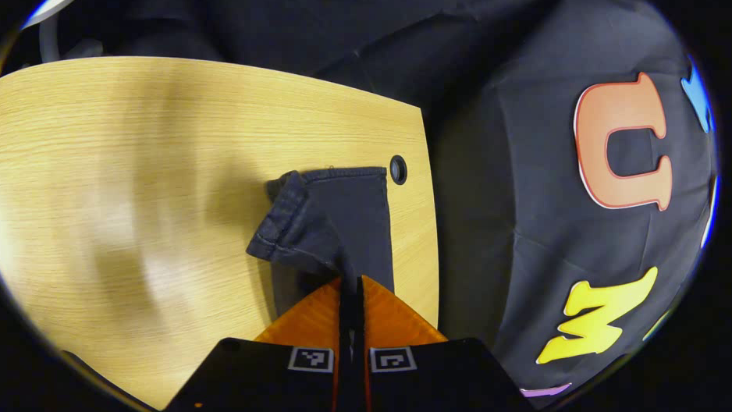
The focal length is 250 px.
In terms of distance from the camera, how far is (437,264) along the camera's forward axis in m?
0.563

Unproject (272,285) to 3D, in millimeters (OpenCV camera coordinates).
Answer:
(-86, 87, 214)

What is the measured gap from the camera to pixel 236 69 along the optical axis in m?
0.190

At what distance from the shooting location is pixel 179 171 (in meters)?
0.161

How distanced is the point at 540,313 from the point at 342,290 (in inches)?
21.91

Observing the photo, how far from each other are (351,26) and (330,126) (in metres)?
0.379

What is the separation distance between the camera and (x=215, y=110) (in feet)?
0.592

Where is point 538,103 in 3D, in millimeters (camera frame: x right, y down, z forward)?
(342, -213, 360)

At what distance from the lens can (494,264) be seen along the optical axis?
1.554ft

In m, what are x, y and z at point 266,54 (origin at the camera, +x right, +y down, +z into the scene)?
(-0.266, -0.456, 0.512)

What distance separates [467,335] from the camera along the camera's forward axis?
1.804 ft

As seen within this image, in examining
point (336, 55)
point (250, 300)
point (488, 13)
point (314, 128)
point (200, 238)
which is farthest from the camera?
point (336, 55)

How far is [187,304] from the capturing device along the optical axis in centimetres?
15.9

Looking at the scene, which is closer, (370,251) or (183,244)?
(183,244)

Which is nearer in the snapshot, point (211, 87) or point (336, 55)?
point (211, 87)

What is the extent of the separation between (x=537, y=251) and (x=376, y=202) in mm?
360

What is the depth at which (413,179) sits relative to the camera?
0.461 m

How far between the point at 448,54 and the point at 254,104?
1.541 feet

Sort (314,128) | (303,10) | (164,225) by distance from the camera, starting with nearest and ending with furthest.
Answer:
(164,225)
(314,128)
(303,10)

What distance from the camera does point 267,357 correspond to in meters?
0.065

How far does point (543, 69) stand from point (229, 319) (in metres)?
0.655

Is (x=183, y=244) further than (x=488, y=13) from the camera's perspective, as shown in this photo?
No

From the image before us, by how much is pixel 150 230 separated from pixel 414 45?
0.635 metres
